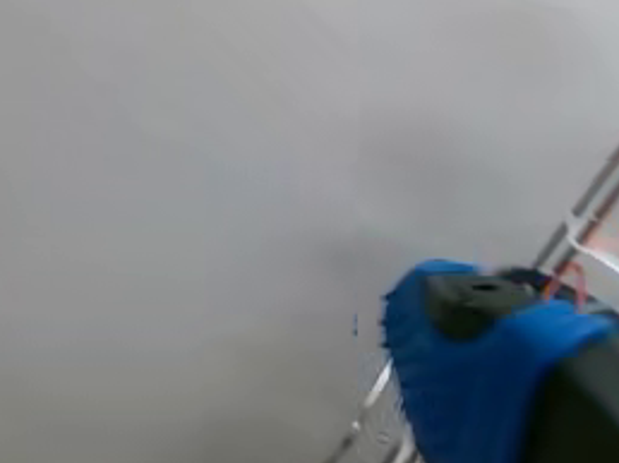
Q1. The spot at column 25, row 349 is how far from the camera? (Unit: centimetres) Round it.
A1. Maybe 126 cm.

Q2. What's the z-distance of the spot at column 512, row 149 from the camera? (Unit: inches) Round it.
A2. It's 50 in away.

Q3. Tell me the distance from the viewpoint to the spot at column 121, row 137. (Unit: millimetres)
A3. 1113 mm from the camera.

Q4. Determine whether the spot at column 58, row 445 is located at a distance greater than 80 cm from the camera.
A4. Yep

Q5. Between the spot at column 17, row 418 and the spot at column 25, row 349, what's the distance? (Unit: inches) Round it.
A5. About 5 in.

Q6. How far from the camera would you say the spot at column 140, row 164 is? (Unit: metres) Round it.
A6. I'd estimate 1.14 m.

